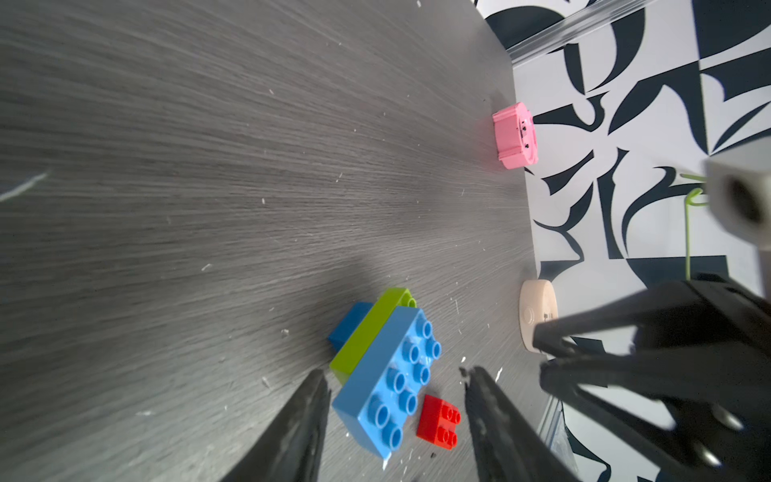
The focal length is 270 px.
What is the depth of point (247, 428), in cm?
13.4
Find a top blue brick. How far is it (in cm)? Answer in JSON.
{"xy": [376, 402], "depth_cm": 11.1}
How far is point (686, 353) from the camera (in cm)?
11.0
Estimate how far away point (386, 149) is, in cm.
24.1
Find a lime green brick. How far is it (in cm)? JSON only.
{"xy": [397, 297], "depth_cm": 16.4}
